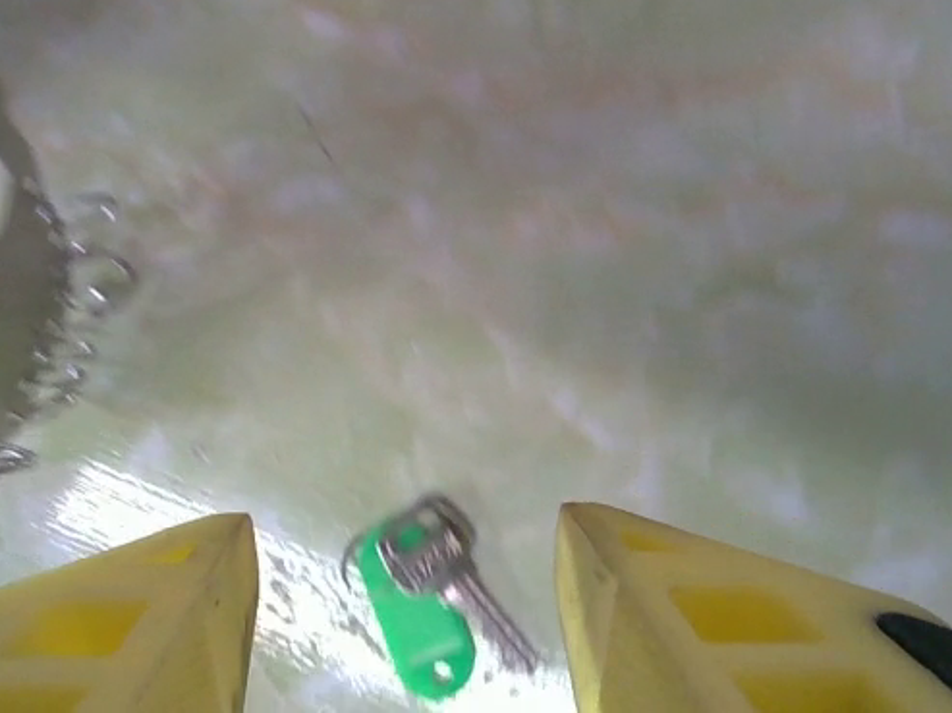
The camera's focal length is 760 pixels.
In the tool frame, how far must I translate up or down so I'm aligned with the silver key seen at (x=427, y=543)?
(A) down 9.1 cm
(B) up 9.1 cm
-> A
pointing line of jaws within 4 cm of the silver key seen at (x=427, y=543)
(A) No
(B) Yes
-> A
